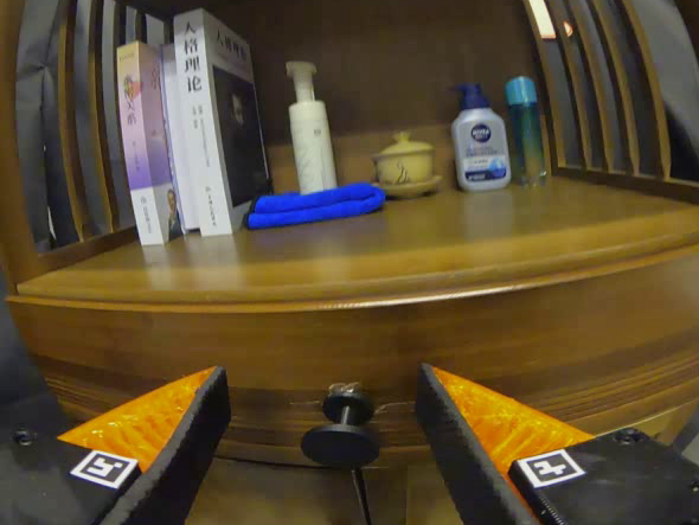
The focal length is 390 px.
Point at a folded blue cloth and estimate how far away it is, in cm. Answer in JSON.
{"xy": [316, 205], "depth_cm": 38.5}
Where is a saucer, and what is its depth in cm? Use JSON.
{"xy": [410, 192], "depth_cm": 43.7}
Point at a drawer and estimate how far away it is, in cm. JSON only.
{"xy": [382, 359], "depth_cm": 18.0}
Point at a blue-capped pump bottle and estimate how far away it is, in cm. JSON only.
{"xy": [480, 140], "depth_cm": 41.2}
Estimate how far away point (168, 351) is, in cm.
20.1
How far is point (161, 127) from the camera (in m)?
0.378
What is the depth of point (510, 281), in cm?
17.0
